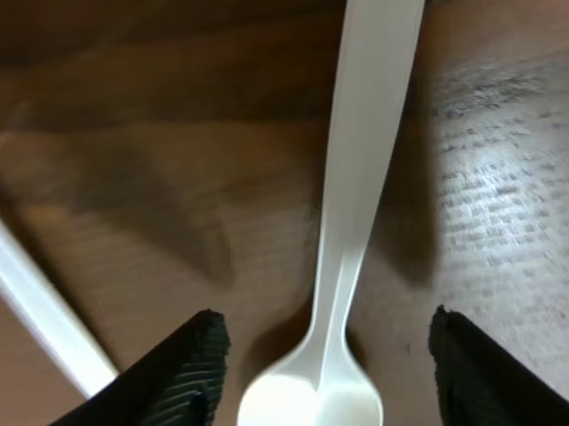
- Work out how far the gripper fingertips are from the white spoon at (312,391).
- 2.6 cm
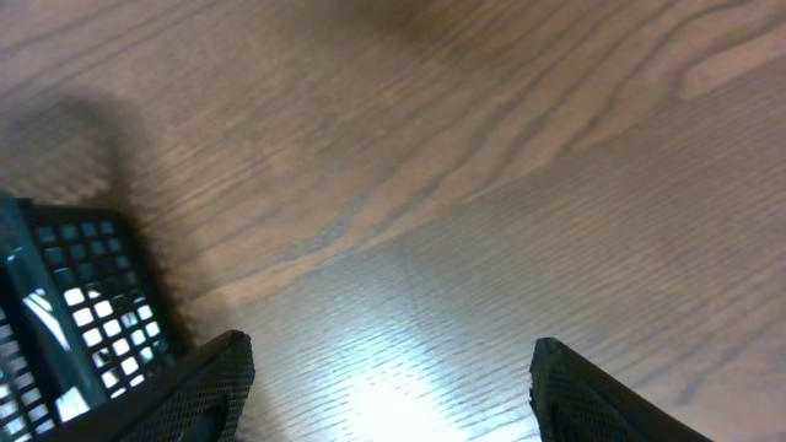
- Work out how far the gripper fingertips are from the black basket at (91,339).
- 20.6 cm
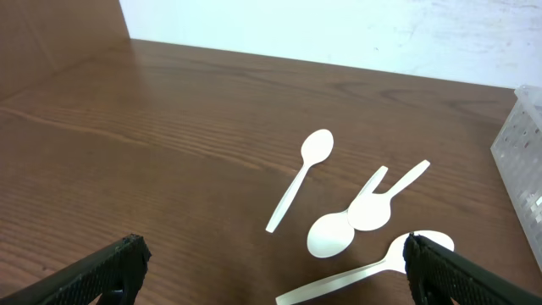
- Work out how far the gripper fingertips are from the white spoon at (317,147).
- 26.6 cm
